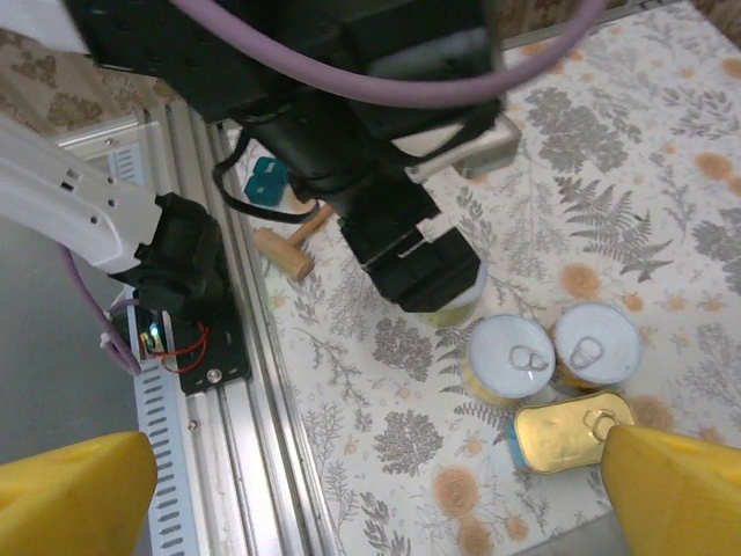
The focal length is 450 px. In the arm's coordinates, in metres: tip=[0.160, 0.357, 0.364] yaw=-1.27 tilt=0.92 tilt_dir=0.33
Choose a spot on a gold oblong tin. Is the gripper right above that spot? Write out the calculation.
Gold oblong tin: pixel (572, 431)
Going straight down, the gripper lands at: (392, 496)
Error right in the picture ≈ 0.150 m
Error up in the picture ≈ 0.046 m
Picture right, in the arm's axes = (cos(yaw), sin(yaw)) = (cos(-1.27), sin(-1.27)) = (0.296, -0.955)
Picture up, in the arm's axes = (-sin(yaw), cos(yaw)) = (0.955, 0.296)
Move = error right × picture right + error up × picture up = 0.150 × (0.296, -0.955) + 0.046 × (0.955, 0.296) = (0.088, -0.130) m
Target = tip + move = (0.160, 0.357) + (0.088, -0.130) = (0.248, 0.227) m
Length of the move = √(0.088² + (-0.130)²) = 0.157 m
Lined up (within 0.02 m)? 0.157 ≥ 0.02, so no
